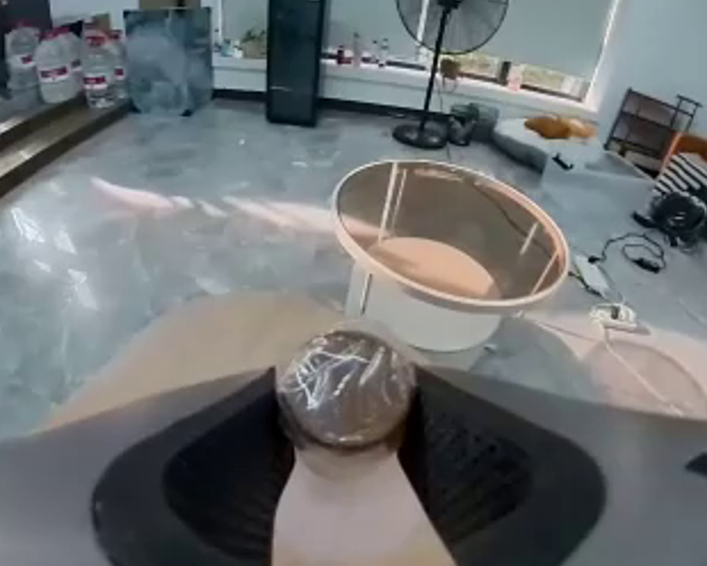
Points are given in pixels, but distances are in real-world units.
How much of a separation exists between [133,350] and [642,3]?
4.21 m

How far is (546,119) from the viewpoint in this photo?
2267mm

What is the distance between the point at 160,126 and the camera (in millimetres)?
2191

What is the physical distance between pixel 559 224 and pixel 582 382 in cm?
108.5

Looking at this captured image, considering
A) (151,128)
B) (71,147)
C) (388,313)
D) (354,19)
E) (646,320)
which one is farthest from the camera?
(354,19)

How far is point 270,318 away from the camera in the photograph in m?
0.57

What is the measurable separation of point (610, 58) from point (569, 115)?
28.30 inches

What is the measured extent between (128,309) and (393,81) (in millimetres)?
2675

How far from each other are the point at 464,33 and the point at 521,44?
1139mm

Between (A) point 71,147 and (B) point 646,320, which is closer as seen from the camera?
(B) point 646,320

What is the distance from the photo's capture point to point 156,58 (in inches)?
80.99

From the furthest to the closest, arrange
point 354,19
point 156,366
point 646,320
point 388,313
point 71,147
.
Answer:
point 354,19
point 71,147
point 646,320
point 388,313
point 156,366

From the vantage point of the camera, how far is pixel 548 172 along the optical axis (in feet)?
6.84

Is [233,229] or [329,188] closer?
[233,229]

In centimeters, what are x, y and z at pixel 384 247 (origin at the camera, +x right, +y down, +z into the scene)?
(10.2, -11.4, 113.4)

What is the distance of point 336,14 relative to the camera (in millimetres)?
2368

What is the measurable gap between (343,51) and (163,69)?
1562 millimetres

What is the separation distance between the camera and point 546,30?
7.825 feet

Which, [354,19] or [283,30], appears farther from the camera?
[354,19]

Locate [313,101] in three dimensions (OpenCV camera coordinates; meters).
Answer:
(-0.300, -1.339, 2.298)

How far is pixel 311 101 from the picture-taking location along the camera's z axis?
90.49 inches

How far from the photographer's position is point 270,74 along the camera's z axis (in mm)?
2156

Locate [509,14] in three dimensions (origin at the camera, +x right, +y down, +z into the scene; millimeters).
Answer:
(1462, -2318, 2315)
